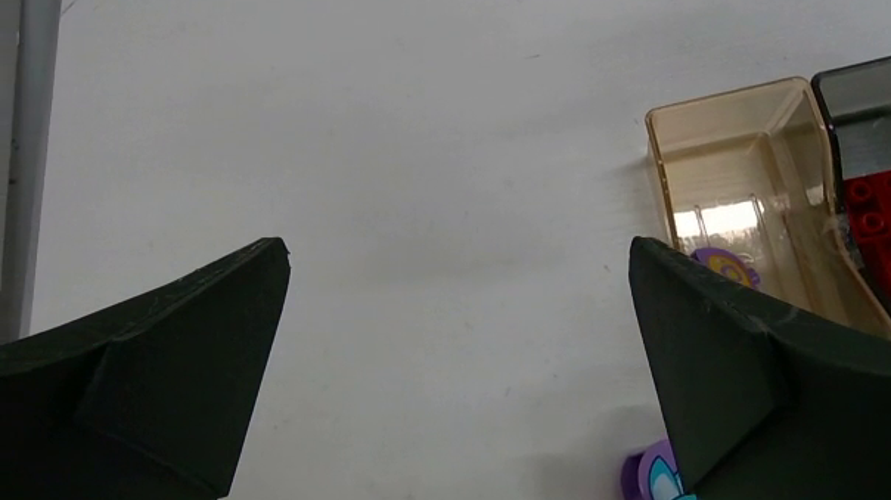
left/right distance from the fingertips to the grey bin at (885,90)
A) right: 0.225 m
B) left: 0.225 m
A
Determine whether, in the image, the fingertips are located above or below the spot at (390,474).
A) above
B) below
A
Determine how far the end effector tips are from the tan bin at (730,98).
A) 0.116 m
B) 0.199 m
B
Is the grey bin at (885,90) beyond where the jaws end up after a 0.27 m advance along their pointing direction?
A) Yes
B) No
B
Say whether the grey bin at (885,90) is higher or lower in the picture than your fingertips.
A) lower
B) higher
B
